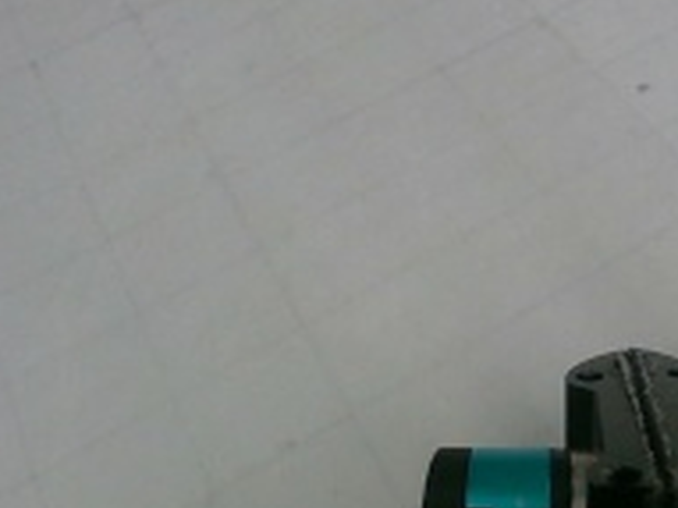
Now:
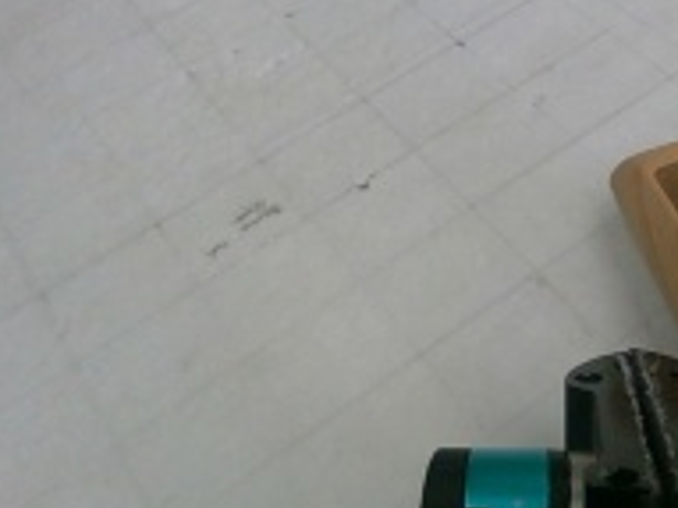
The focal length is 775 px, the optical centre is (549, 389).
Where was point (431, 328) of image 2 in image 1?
[450, 49]
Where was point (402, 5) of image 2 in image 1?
out of view
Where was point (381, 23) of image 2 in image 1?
out of view
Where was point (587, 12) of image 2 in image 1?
out of view
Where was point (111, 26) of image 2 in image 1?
out of view
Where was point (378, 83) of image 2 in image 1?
out of view
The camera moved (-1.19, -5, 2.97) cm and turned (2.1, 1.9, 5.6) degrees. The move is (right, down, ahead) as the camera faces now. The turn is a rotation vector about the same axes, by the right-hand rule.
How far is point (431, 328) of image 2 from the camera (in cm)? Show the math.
In image 1: (450, 49)
Lens distortion: small
Without the rotation = (450, 49) rotated by (-2.1, -1.9, -5.6) degrees = (394, 93)
Shift in y = 93 - 328 = -235 px
Pixels from centre = 93 - 389 = -296 px
Depth = (focal length * move down - pixels from centre * move ahead) / shift = (775 * (-5) - (-296) * 2.97) / (-235) = (-3875 - (-879.12)) / (-235) = -2995.88 / (-235) = 12.7 cm
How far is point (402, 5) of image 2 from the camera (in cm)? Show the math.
In image 1: out of view, so can't triangulate
Depth by eye ~ 16.7 cm
